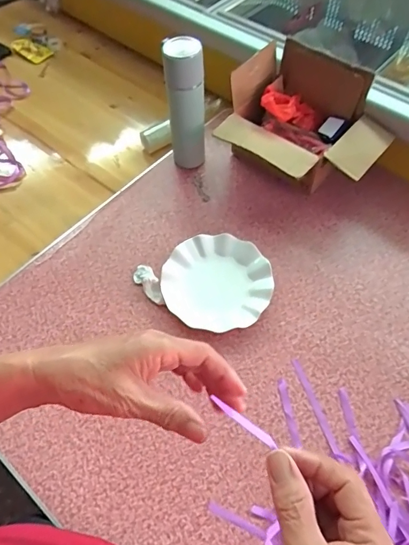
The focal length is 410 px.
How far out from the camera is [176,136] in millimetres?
778

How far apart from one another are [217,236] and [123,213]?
7.66 inches

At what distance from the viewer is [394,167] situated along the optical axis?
0.81 metres

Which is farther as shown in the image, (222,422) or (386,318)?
(386,318)

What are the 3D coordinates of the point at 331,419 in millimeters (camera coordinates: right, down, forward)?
(183, 213, 599)

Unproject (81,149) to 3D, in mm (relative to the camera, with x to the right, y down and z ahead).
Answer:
(-292, -292, 984)

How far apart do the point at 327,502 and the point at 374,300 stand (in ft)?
1.56

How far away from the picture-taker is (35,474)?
564 millimetres

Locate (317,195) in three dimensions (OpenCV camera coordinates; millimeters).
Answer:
(217, -148, 799)

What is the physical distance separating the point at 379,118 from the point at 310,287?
350 millimetres

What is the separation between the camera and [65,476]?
564 mm

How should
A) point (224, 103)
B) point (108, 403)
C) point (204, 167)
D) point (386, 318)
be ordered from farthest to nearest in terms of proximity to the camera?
point (224, 103) > point (204, 167) > point (386, 318) > point (108, 403)

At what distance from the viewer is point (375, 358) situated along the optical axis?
25.37 inches

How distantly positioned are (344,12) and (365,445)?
72.22 inches

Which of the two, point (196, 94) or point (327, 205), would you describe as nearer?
point (196, 94)

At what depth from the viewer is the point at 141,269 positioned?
725 millimetres

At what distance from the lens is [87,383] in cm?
29.1

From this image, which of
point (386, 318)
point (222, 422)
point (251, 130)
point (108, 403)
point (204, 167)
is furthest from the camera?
point (204, 167)

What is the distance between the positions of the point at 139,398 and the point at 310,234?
21.73 inches

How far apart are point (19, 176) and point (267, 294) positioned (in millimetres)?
614

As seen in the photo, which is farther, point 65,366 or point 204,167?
point 204,167

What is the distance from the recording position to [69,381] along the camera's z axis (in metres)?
0.29

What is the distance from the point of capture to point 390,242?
75.9 centimetres
